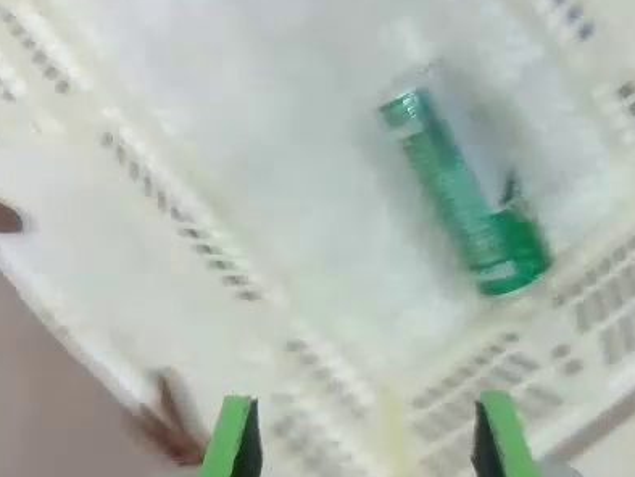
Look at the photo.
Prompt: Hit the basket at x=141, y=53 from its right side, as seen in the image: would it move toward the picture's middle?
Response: no

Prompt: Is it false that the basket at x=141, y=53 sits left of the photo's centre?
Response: no

